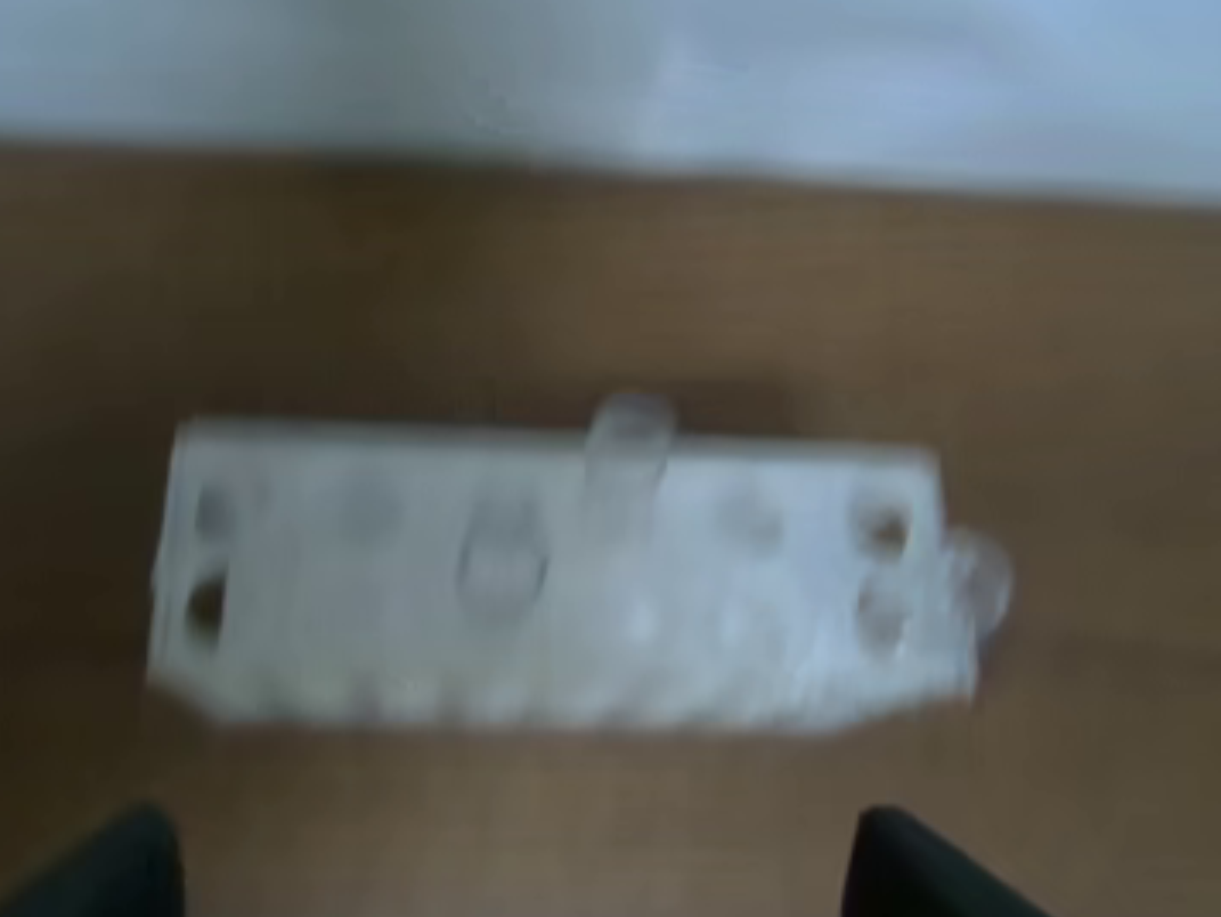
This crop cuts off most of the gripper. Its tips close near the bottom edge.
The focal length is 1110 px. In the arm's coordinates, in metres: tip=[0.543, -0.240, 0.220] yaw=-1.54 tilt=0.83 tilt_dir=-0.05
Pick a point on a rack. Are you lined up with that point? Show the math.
Rack: at (548, 579)
Spot straight below the gripper: (438, 881)
Error right in the image ~ 0.018 m
Error up in the image ~ 0.063 m
Image right, in the arm's axes = (cos(yaw), sin(yaw)) = (cos(-1.54), sin(-1.54)) = (0.031, -1.000)
Image up, in the arm's axes = (-sin(yaw), cos(yaw)) = (1.000, 0.031)
Move = error right * image right + error up * image up = 0.018 * (0.031, -1.000) + 0.063 * (1.000, 0.031) = (0.064, -0.016) m
New position = tip + move = (0.543, -0.240) + (0.064, -0.016) = (0.607, -0.256) m
Length of the move = sqrt(0.064**2 + (-0.016)**2) = 0.066 m
Lined up (within 0.02 m)? 0.066 >= 0.02, so no
